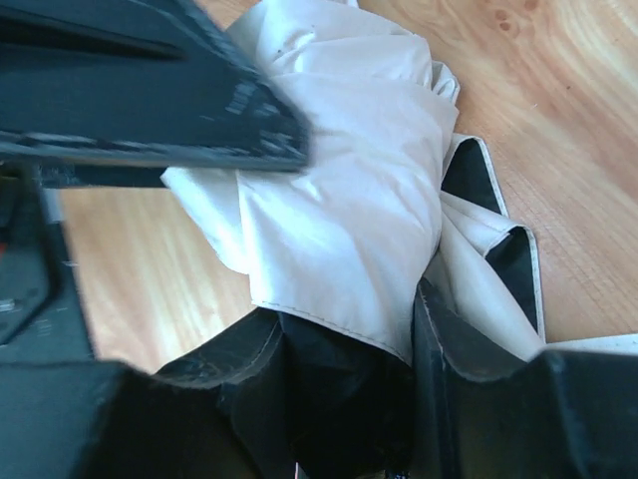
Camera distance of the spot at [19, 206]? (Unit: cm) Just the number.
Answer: 32.0
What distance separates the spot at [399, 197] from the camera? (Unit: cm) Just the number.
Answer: 11.3
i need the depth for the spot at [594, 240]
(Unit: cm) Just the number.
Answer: 12.6
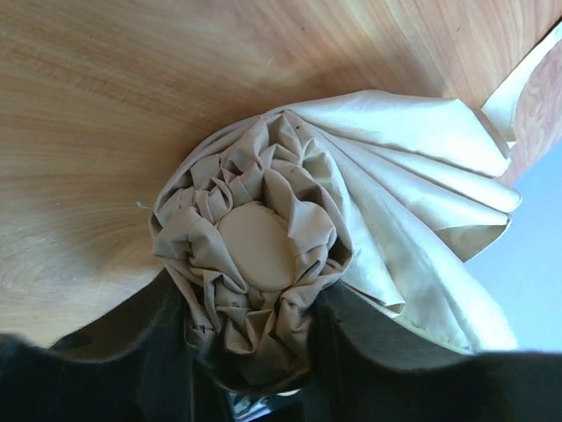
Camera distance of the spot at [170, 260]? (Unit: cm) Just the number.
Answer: 10.7
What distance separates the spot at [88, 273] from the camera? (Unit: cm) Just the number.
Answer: 13.9
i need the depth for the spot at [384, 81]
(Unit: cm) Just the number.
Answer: 17.4
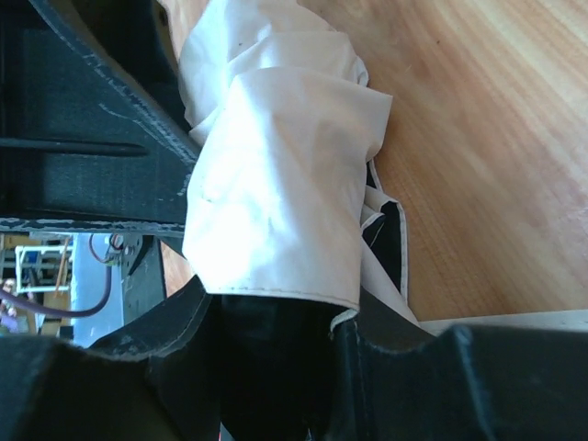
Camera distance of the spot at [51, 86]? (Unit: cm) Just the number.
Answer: 10.8
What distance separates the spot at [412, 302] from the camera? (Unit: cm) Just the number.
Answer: 12.4
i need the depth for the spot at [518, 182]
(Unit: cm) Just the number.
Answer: 10.1
